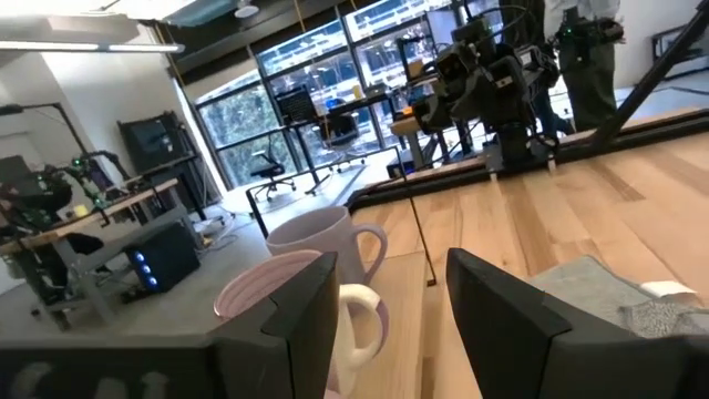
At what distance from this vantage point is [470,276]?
0.285 ft

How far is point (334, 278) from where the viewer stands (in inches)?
3.49

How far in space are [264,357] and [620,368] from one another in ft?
0.15

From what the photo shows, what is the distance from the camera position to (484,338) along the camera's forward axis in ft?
0.26

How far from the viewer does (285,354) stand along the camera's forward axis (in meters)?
0.06

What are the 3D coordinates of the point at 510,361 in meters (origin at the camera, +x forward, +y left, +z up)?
(0.070, -0.030, -0.031)

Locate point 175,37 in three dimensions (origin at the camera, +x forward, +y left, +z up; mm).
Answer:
(4081, 2086, 1900)

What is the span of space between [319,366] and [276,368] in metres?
0.03

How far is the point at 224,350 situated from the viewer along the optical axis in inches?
1.43

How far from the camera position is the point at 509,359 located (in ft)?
0.23

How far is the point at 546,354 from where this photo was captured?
5.8 cm

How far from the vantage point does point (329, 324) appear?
8.7cm

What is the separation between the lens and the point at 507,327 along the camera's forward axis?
70 millimetres

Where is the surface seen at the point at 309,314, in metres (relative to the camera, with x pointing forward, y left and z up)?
(0.069, 0.009, -0.021)
